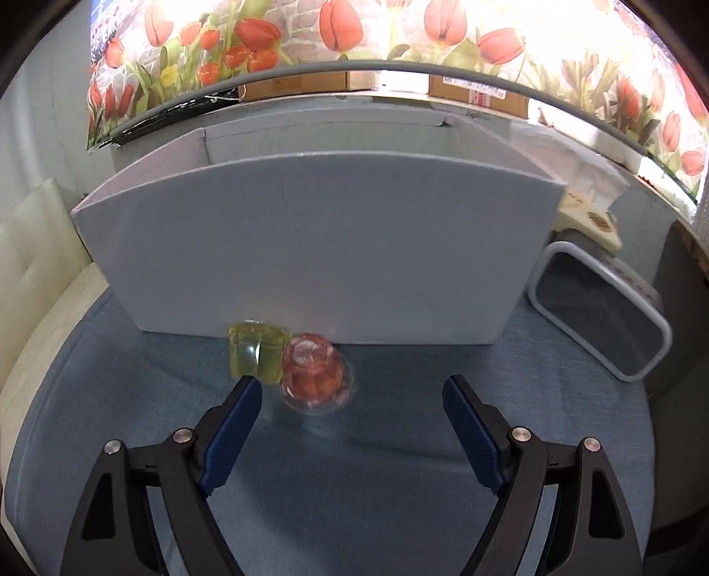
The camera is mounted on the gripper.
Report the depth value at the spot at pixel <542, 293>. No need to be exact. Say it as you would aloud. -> One hundred eighty millimetres.
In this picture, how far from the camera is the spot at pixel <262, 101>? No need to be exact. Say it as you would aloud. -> Three hundred fifty-two millimetres.
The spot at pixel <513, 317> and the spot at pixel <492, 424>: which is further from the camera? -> The spot at pixel <513, 317>.
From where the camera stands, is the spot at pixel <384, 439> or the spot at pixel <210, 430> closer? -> The spot at pixel <210, 430>.
